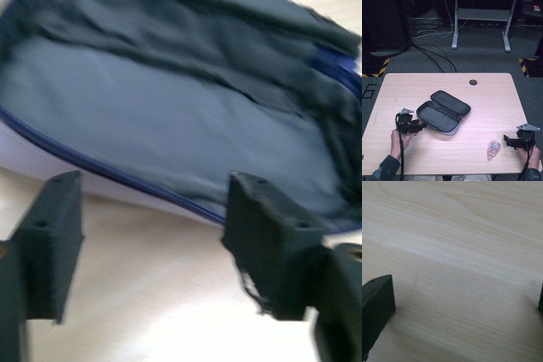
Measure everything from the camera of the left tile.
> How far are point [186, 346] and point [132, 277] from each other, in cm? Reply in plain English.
From point [186, 346] to point [132, 277] it is 3.8 centimetres.
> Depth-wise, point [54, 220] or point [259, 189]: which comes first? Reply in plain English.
Between point [54, 220] and point [259, 189], the one that comes first in depth is point [54, 220].
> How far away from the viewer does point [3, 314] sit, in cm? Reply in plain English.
The estimated depth of point [3, 314] from the camera is 4.9 centimetres.
